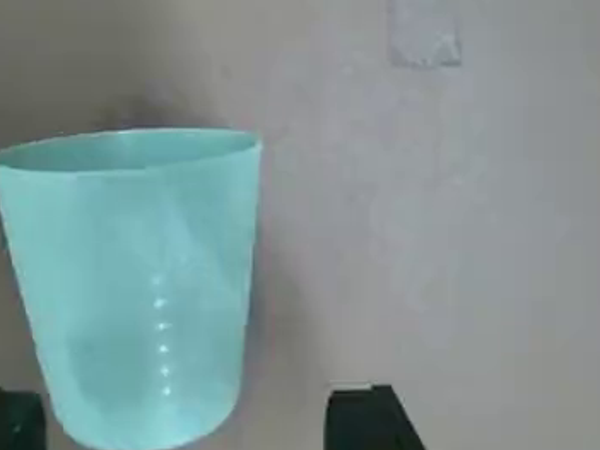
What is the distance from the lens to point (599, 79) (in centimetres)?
23.3

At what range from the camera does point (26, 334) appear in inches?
8.82

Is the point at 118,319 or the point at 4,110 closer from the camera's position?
the point at 118,319

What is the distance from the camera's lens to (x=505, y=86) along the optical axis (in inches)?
9.03

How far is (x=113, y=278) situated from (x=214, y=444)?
0.349ft

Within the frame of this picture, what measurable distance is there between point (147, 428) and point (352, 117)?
0.119 m

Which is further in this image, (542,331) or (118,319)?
(542,331)

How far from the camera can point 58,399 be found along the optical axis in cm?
17.5

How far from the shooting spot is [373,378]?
0.240m

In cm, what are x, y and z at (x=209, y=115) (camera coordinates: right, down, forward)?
(-3.1, -3.7, 21.9)

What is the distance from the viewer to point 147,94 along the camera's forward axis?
216mm

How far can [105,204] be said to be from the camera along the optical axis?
14.8 centimetres

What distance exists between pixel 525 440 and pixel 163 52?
0.188 m

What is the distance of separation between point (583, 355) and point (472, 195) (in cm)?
7.1

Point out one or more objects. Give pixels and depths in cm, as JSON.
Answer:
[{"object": "green IKEA cup", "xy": [132, 283], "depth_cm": 15.6}]

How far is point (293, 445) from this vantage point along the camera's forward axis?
0.241 meters

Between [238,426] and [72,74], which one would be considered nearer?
[72,74]

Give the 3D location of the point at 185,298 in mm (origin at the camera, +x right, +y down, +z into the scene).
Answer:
(-29, 18, 163)
